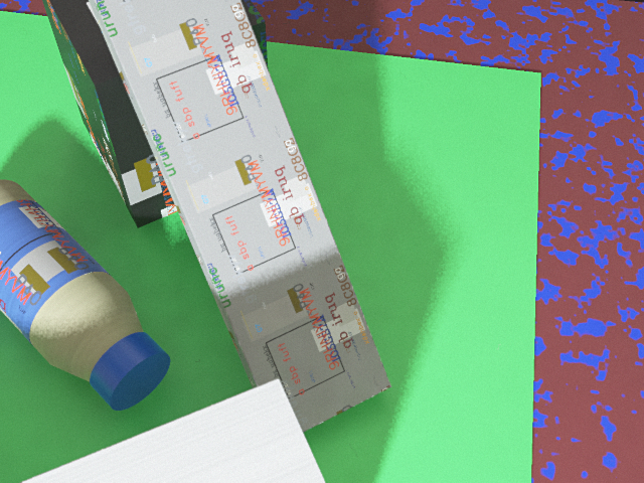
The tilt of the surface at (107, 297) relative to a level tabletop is 38°.
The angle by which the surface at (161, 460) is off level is 0°.
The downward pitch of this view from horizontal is 58°.
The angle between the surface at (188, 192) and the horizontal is 40°.
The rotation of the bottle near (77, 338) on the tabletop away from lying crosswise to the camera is 45°.
